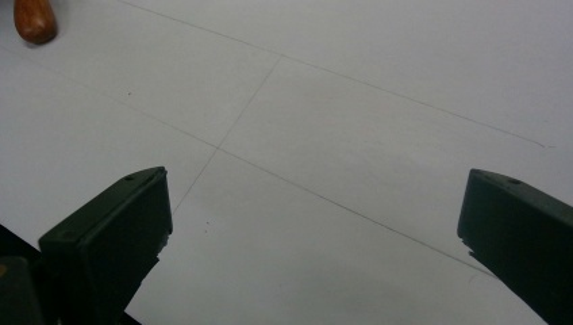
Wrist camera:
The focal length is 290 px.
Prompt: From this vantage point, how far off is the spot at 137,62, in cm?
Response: Close to 24.1 centimetres.

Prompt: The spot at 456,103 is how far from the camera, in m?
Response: It's roughly 0.204 metres from the lens.

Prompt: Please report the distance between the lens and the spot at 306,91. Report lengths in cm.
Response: It's roughly 21.6 centimetres from the lens.

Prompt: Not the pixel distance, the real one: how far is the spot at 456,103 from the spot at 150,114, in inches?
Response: About 8.7 inches, straight-line.

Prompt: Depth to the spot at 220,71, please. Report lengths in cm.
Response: Somewhere near 23.1 centimetres.

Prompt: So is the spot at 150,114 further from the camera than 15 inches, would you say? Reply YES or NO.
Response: NO

